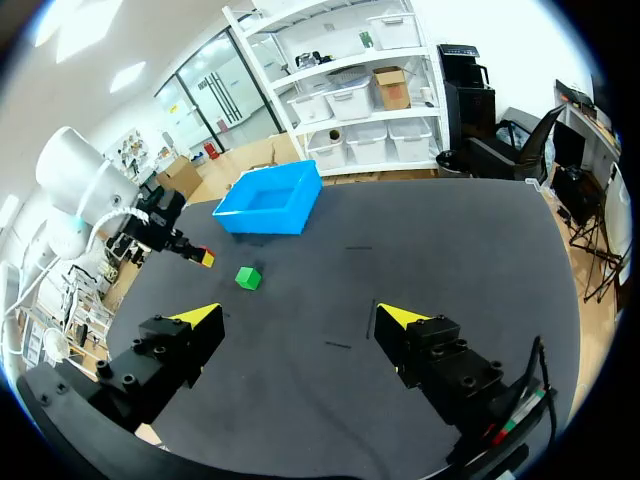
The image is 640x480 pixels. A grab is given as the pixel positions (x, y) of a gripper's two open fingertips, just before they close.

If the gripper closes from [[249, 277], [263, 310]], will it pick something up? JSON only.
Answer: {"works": false, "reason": "finger_hits_object"}

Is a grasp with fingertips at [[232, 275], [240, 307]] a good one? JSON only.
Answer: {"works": false, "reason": "misses"}

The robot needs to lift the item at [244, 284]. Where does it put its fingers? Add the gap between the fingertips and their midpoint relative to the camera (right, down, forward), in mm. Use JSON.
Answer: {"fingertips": [[242, 294], [259, 267]], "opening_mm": 60, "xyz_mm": [-104, 87, 372]}

